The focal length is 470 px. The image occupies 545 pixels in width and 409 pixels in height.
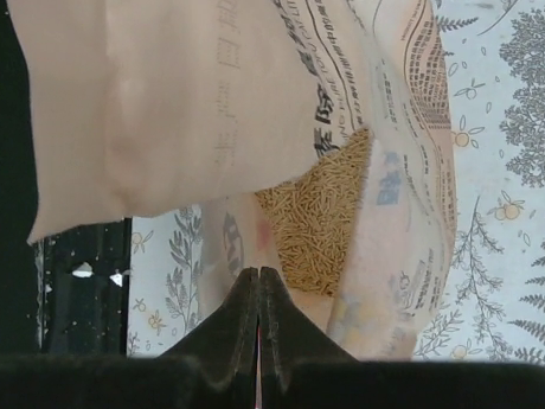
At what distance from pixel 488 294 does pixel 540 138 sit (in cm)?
11.3

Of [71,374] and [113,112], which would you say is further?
[113,112]

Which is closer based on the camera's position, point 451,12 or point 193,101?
point 193,101

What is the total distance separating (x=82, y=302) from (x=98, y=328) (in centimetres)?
2.4

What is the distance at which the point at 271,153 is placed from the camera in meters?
0.114

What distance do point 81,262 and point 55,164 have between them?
30.5 cm

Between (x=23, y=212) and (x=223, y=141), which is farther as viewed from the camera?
(x=23, y=212)

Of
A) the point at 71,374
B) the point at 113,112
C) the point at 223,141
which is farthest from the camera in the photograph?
the point at 223,141

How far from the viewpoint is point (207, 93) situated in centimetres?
9.1

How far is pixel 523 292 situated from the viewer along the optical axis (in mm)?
326

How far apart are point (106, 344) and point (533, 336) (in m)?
0.314

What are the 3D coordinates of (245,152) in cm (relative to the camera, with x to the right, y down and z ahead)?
(-0.6, -1.2, 10.5)

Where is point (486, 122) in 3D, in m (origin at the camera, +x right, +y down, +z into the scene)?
(0.147, -0.056, 0.322)

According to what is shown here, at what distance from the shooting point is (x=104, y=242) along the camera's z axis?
347 mm

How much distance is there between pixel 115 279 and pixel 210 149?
0.283m

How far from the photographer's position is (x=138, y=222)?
342 mm

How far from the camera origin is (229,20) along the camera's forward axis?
0.098 m

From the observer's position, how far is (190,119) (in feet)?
0.289

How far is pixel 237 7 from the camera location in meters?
0.103

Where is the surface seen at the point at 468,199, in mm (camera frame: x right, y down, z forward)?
(136, -3, 325)

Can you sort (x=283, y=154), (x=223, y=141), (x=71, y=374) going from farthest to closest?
(x=283, y=154)
(x=223, y=141)
(x=71, y=374)

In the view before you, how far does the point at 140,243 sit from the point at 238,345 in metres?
0.274

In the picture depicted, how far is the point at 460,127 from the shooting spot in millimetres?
324
